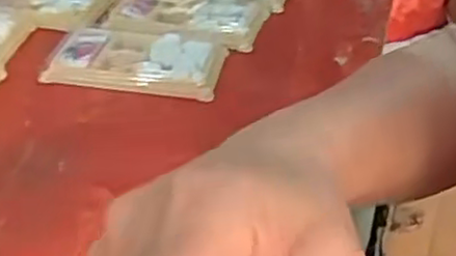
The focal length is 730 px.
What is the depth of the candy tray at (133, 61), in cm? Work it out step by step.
Edges: (52, 52), (221, 71)
True size ≈ 13.9 cm
Size in pixels = √((221 − 52)² + (71 − 52)²) = 170 px
Depth = focal length × true size / size in pixels = 730 × 13.9 / 170 = 59.7 cm
